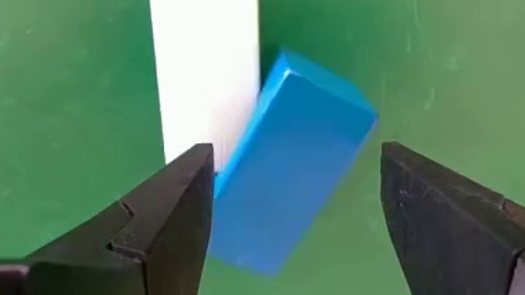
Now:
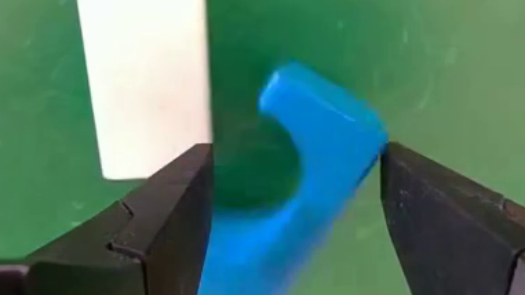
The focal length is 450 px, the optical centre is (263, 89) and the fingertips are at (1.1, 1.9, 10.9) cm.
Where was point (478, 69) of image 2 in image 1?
[478, 74]
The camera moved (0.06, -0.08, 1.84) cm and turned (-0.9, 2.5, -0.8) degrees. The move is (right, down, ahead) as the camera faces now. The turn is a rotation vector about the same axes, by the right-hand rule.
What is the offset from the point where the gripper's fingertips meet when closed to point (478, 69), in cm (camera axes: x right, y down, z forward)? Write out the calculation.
In image 1: (478, 74)
Lens distortion: small
Corrected for the turn = (478, 74) rotated by (0.9, -2.5, 0.8) degrees = (455, 70)
Parallax in x = 455 - 478 = -23 px
Pixels from centre = 455 - 263 = 192 px
Depth = (focal length × move right - pixels from centre × move ahead) / parallax = (450 × 0.06 - 192 × 1.84) / (-23) = (27 - 353.28) / (-23) = -326.28 / (-23) = 14.2 cm
Right of the camera = (x - centre x) × depth / focal length = (478 - 263) × 14.2 / 450 = 6.8 cm
Down from the camera = (y - centre y) × depth / focal length = (69 - 89) × 14.2 / 450 = -0.6 cm
Offset = (right, down, depth) - fingertips = (6.8, -0.6, 14.2) - (1.1, 1.9, 10.9) = (5.7, -2.5, 3.3) cm
Between the fingers? no
